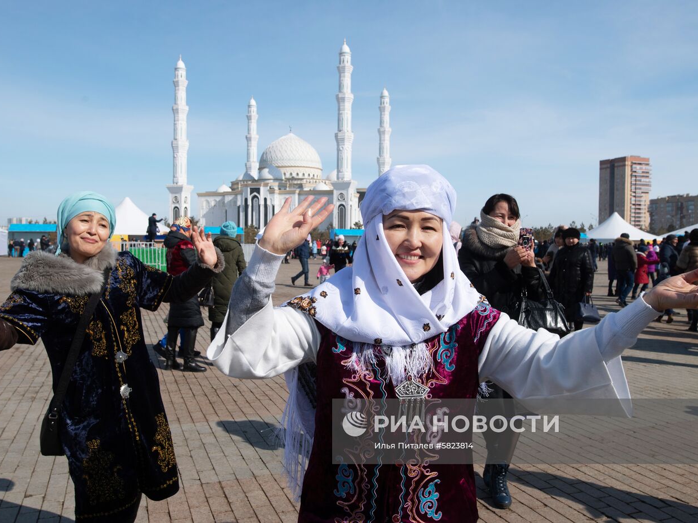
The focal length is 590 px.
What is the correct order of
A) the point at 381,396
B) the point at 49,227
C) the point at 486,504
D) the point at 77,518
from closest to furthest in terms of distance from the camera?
the point at 381,396 → the point at 77,518 → the point at 486,504 → the point at 49,227

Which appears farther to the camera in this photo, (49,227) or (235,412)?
(49,227)

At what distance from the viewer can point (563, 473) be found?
398cm

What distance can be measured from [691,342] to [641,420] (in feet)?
16.4

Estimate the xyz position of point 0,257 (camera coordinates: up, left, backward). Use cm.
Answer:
(27, 2397, -3976)

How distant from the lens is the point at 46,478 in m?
3.77

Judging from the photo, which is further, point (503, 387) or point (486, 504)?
point (486, 504)

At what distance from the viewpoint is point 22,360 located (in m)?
7.51

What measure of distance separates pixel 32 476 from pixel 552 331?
11.3 ft

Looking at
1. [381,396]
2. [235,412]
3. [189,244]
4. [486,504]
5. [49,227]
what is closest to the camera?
[381,396]

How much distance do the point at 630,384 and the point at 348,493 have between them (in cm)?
562

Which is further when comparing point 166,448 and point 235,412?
point 235,412

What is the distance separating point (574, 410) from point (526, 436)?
3180mm

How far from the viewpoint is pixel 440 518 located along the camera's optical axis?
5.88 ft

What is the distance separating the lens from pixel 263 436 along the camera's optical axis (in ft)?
15.3

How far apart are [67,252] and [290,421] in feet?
4.86

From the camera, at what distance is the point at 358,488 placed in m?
1.79

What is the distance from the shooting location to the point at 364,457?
5.93 feet

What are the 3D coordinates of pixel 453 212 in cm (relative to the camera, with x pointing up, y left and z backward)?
(16, -34, -191)

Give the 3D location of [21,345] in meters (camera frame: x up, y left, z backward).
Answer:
(-1.26, 4.89, -8.64)

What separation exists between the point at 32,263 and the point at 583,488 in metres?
3.40

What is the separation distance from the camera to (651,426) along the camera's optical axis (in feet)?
16.3

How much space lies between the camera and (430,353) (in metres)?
1.80
